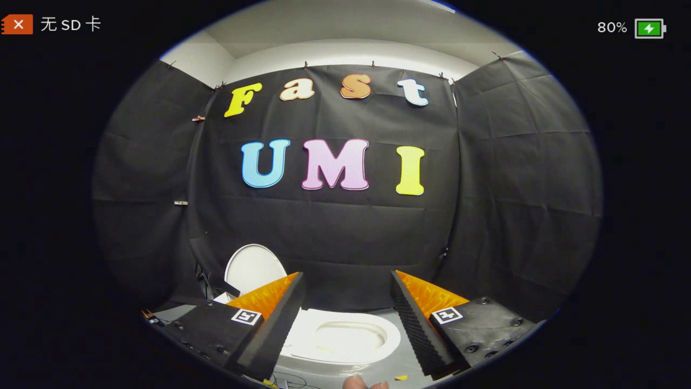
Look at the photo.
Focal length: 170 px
Camera distance of pixel <287, 149>?
Answer:
954 millimetres
How far into the scene is pixel <343, 162>, counting from the camera?
Answer:
946 millimetres
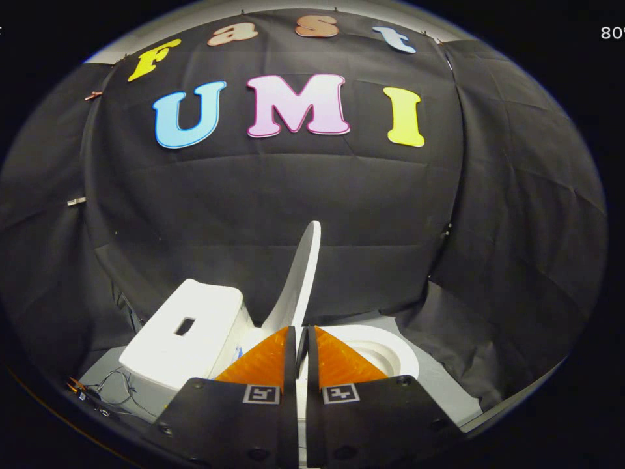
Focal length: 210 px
Camera distance of pixel <314, 94>?
Answer:
631 millimetres
How far into the scene is the black cloth wall seen at <271, 195>, counting from the camera?
Answer:
796 millimetres
